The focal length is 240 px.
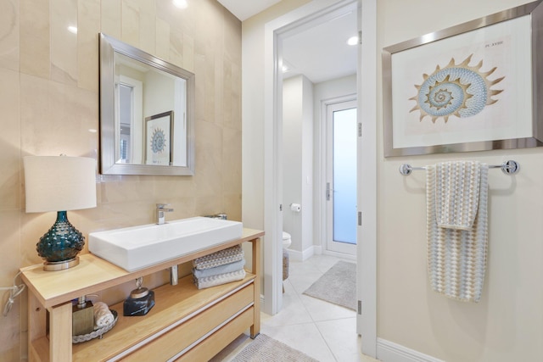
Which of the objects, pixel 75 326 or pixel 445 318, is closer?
pixel 75 326

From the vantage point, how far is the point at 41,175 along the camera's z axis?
957mm

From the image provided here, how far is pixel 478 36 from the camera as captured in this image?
1238 millimetres

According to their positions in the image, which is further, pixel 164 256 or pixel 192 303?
pixel 192 303

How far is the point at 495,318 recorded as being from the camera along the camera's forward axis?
1213 millimetres

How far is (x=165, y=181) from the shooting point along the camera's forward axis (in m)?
1.63

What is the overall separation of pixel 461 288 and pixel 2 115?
228 centimetres

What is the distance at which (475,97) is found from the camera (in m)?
1.25

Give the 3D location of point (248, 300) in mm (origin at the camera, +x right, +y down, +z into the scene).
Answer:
(-163, 834, 1665)

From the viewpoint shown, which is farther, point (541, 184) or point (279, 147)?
point (279, 147)

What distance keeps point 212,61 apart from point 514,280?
7.73 feet

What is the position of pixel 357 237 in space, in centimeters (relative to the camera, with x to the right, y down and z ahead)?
(60, 40, 167)

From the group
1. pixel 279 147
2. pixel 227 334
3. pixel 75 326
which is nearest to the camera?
pixel 75 326

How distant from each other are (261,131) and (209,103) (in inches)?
19.2

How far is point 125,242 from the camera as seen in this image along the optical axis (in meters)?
1.13

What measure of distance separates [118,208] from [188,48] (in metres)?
1.24

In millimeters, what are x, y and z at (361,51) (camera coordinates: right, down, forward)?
(603, -867, 1596)

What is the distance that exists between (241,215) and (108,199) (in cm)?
112

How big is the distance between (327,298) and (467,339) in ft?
3.87

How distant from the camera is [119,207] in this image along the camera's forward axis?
4.55ft

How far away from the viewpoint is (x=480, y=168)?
1.19 metres

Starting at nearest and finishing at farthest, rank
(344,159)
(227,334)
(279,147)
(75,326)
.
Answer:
(75,326) < (227,334) < (279,147) < (344,159)

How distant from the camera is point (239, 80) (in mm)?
2203
